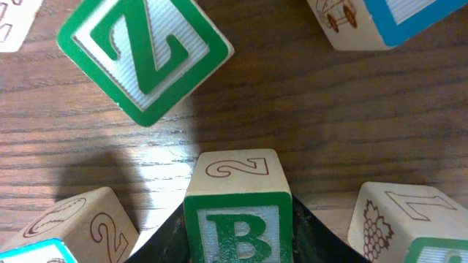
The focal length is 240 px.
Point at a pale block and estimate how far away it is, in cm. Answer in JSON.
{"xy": [238, 201], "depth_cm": 6.7}
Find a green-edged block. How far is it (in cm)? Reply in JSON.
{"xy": [239, 223], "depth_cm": 6.8}
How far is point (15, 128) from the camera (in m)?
0.09
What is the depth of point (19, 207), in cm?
10.6
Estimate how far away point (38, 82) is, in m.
0.09
